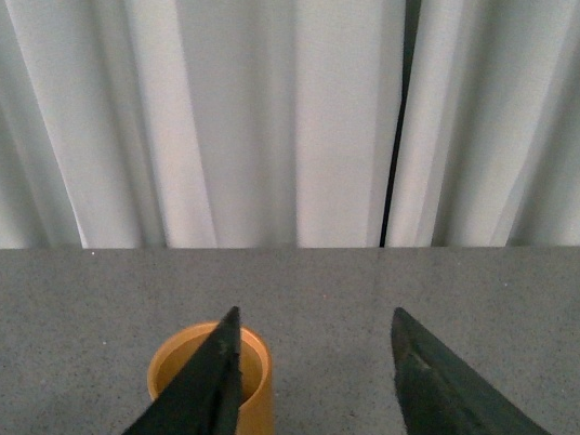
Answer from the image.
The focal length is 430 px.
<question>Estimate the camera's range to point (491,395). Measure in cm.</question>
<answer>approximately 7.3 centimetres</answer>
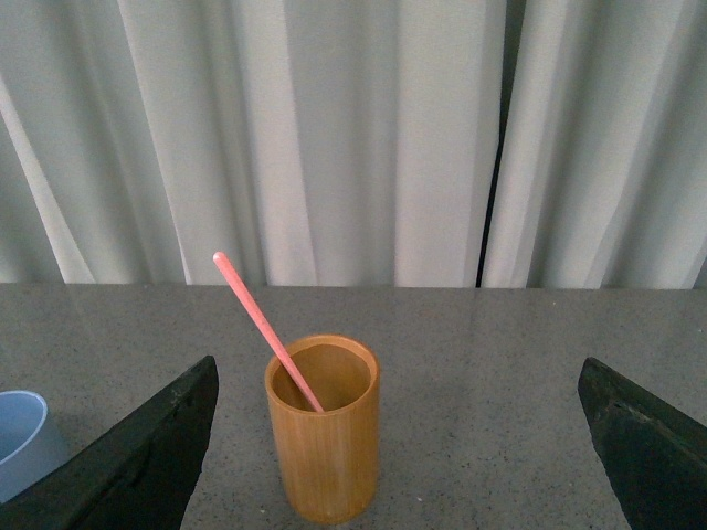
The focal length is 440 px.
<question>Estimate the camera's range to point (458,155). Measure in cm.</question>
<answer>approximately 54.1 centimetres</answer>
